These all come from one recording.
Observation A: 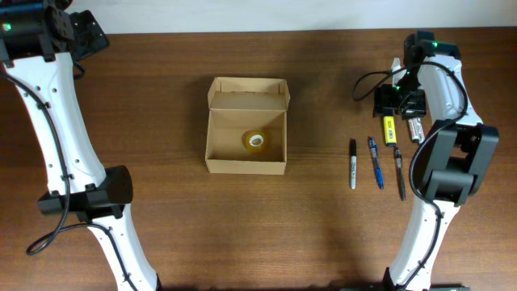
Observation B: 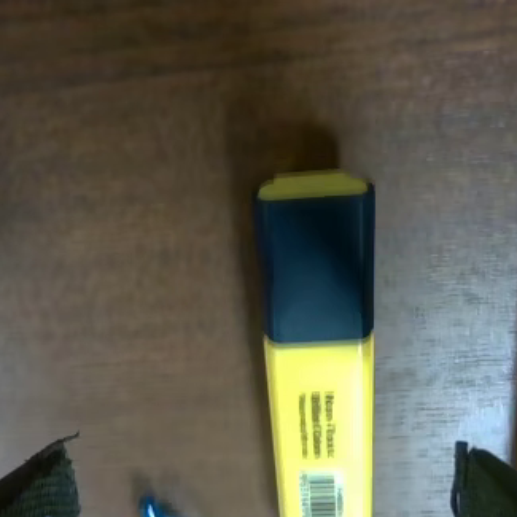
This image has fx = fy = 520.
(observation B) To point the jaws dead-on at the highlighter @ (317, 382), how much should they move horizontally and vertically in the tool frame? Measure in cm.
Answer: 1.1 cm to the right, then 0.1 cm up
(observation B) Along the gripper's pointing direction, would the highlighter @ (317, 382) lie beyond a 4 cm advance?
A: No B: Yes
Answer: A
